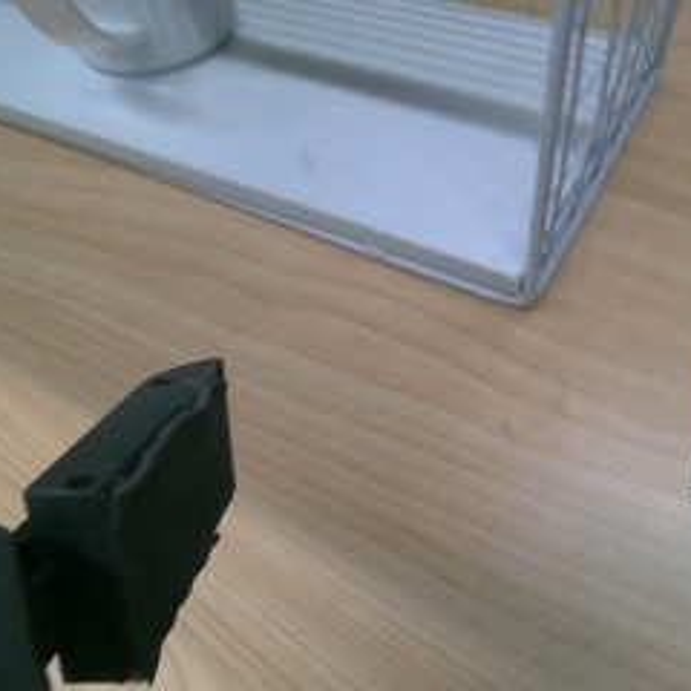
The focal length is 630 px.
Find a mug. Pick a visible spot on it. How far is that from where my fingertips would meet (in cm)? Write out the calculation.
Where the fingertips would meet: pixel (460, 381), depth ≈ 11.2 cm
Mug: pixel (125, 33), depth ≈ 26.6 cm
Forward = object depth - fingertip depth = 26.6 - 11.2 = 15.4 cm
Right of the fingertips ≈ -13.1 cm
Down from the fingertips ≈ -14.0 cm
Straight-line distance = √(forward² + right² + down²) = √(15.4² + (-13.1)² + (-14.0)²) = 24.6 cm
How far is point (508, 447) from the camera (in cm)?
18.3
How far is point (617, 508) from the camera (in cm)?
17.1
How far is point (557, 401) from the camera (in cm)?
19.1
